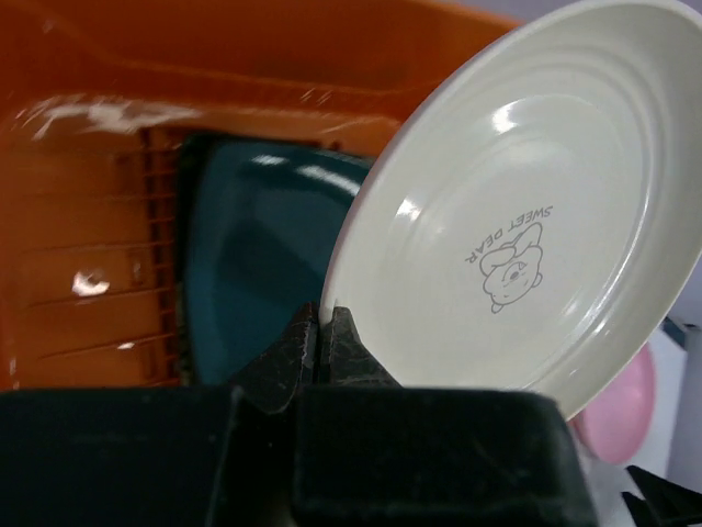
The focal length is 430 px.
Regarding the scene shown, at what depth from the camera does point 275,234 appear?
28.5cm

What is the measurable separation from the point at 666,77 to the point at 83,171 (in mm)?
306

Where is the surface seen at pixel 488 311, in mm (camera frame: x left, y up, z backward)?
(-65, -19, -191)

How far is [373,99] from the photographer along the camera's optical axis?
1.165 feet

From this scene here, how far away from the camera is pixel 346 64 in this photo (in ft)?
0.976

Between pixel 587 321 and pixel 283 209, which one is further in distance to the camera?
pixel 283 209

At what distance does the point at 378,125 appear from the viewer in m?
0.384

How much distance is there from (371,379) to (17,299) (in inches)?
10.27

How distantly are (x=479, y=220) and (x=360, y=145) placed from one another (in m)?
0.229

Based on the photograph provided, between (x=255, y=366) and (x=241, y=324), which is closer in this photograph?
(x=255, y=366)

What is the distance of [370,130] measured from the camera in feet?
1.247

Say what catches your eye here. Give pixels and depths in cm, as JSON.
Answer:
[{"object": "round cream plate", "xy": [527, 209], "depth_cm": 17.4}, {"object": "teal square plate", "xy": [258, 265], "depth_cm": 27.8}]

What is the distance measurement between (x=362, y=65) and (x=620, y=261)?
207 millimetres

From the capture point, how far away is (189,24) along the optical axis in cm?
22.8

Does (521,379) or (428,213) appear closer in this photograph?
(428,213)

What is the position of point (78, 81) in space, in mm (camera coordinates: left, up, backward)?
(158, 111, -255)

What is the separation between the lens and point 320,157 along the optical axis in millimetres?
298

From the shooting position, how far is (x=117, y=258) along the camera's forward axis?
10.99 inches
